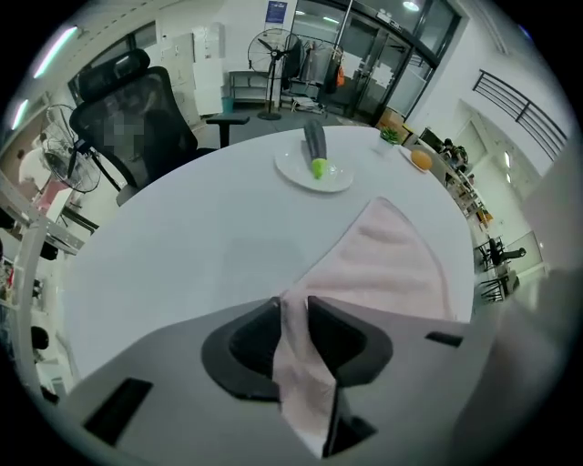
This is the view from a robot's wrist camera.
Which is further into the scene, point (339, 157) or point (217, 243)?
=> Point (339, 157).
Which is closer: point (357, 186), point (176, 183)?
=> Point (176, 183).
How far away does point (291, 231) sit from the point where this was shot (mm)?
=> 179 millimeters.
